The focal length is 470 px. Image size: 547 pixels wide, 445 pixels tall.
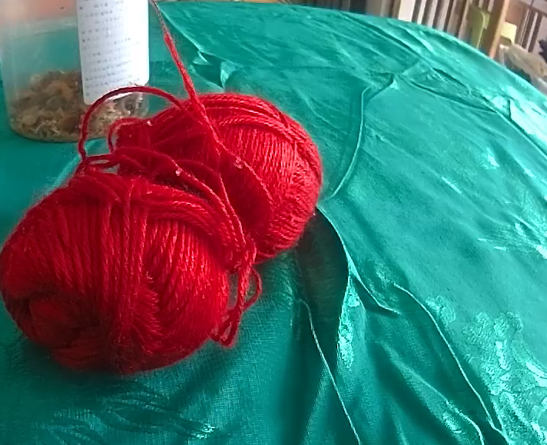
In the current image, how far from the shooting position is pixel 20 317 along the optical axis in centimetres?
10.4

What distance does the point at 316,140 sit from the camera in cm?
25.0

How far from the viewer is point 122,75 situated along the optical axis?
0.217 m

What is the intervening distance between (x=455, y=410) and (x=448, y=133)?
216 mm

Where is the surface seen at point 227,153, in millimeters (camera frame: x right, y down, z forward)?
(-11, -18, 123)

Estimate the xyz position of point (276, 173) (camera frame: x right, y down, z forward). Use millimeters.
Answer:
(1, -14, 133)

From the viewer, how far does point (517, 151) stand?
313 millimetres

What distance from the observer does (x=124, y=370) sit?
10.9cm

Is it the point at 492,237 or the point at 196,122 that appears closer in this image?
the point at 196,122

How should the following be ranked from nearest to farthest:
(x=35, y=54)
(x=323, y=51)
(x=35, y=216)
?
(x=35, y=216) → (x=35, y=54) → (x=323, y=51)

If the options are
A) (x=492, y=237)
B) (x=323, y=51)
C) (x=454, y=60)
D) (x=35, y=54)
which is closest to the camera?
(x=35, y=54)

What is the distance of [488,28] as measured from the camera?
1695 millimetres

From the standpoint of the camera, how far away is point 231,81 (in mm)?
300

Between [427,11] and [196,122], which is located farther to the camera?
[427,11]

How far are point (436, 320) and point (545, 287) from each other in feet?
0.256

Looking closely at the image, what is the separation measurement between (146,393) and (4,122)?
193 mm

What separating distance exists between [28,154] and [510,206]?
25.1cm

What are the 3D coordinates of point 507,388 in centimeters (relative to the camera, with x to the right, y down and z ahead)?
(8.3, 4.9, 14.1)

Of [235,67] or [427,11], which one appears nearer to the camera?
[235,67]

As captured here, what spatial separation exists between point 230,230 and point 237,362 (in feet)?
0.135

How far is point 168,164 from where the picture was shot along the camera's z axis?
114 millimetres

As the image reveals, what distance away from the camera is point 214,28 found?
0.411 metres
